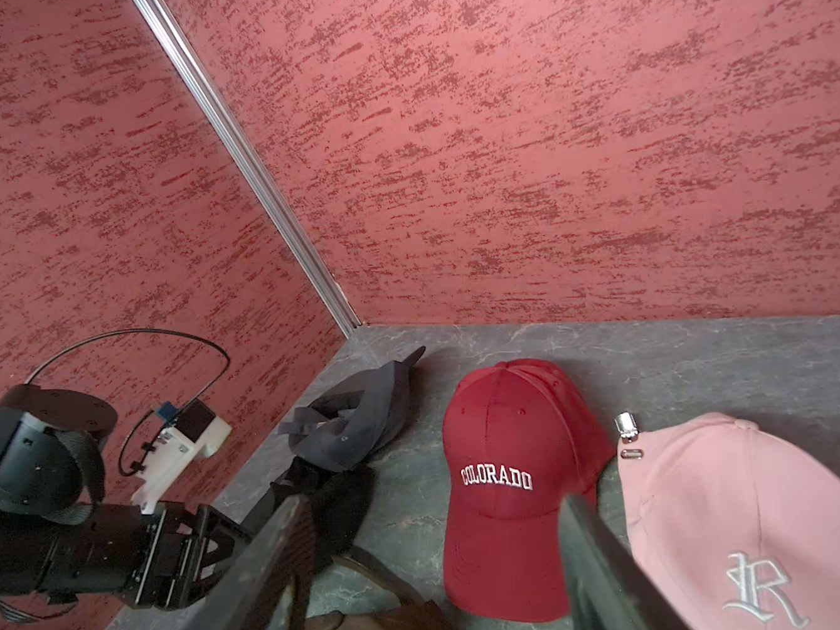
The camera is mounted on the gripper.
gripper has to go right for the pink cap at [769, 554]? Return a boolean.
true

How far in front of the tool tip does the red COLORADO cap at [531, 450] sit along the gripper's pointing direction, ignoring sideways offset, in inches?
about 9.6 inches

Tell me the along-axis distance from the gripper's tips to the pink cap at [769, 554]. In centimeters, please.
about 12.5 centimeters

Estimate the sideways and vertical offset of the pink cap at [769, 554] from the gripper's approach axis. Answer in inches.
right by 9.2 inches, down by 8.1 inches

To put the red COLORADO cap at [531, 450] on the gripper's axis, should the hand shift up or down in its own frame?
down

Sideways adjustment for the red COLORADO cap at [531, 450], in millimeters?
right by 94 millimeters

